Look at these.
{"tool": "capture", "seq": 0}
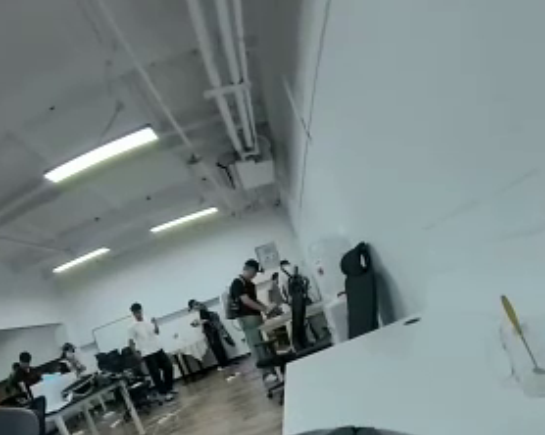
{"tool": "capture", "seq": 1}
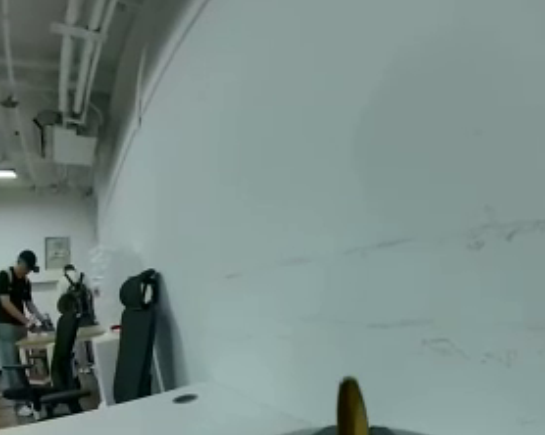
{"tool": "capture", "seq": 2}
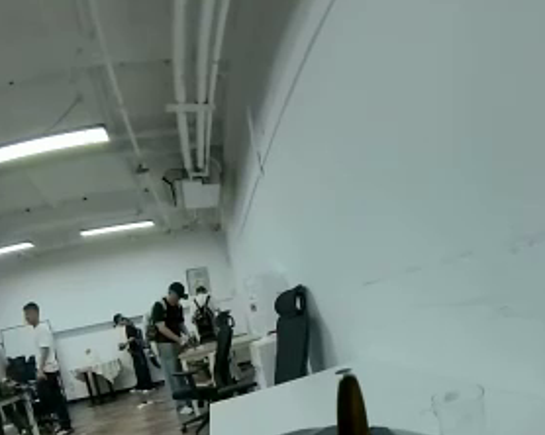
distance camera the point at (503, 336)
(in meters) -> About 0.45 meters.
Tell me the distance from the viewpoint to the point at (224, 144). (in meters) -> About 4.38 meters.
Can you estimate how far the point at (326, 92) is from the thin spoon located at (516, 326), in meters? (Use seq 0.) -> About 1.66 meters.
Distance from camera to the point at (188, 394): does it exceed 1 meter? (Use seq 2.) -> Yes.
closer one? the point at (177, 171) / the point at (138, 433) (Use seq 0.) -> The point at (138, 433).
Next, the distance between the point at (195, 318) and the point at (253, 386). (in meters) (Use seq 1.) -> About 0.39 meters.
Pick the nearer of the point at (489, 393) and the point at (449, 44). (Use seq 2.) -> The point at (489, 393).
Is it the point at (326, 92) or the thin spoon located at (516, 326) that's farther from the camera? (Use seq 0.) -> The point at (326, 92).
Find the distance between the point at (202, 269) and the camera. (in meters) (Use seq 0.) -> About 5.39 meters.
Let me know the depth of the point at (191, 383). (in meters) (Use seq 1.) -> About 1.06 meters.
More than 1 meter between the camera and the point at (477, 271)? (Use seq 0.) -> No.
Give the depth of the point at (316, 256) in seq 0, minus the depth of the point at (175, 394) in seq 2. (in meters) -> -0.42 meters.
